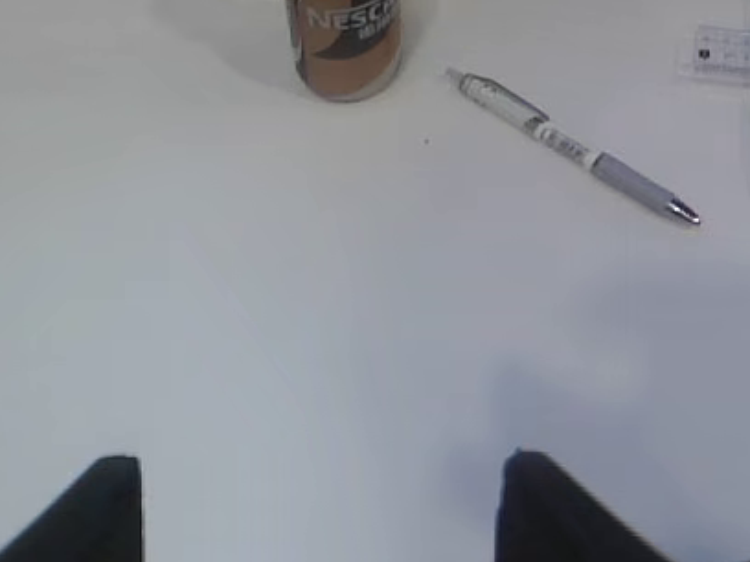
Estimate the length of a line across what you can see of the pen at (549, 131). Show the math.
Actual size ≈ 15.0 cm
Opposite edges: (449, 69), (697, 223)
Apparent size = √((697 − 449)² + (223 − 69)²) = 292 px
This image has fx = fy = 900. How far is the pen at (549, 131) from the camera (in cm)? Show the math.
Depth = focal length × actual size ÷ apparent size = 900 × 15.0 ÷ 292 = 46.2 cm
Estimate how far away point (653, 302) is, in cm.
40.8
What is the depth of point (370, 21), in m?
0.433
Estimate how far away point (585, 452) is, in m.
0.379
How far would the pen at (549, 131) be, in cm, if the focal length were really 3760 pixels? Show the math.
Depth = focal length × actual size ÷ apparent size = 3760 × 15.0 ÷ 292 = 193.2 cm
